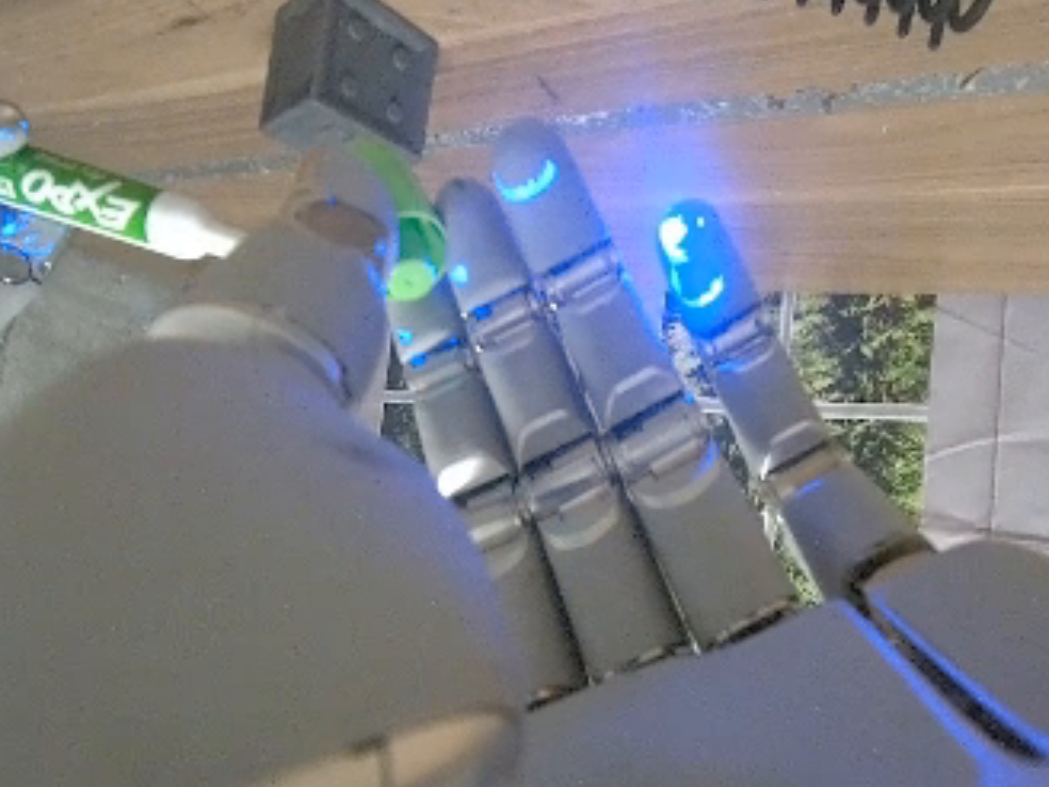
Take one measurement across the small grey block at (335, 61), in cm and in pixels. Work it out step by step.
Actual size ≈ 7.1 cm
Edge pixels: (271, 53), (436, 75)
Size in the image = √((436 − 271)² + (75 − 53)²) = 166 px
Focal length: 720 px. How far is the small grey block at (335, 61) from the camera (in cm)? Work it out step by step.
Distance from the camera = focal length × actual size ÷ size in the image = 720 × 7.1 ÷ 166 = 30.8 cm
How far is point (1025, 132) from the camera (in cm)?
33.3
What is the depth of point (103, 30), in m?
0.368
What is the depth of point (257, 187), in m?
0.549
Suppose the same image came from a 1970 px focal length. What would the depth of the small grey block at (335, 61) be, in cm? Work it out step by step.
Distance from the camera = focal length × actual size ÷ size in the image = 1970 × 7.1 ÷ 166 = 84.3 cm
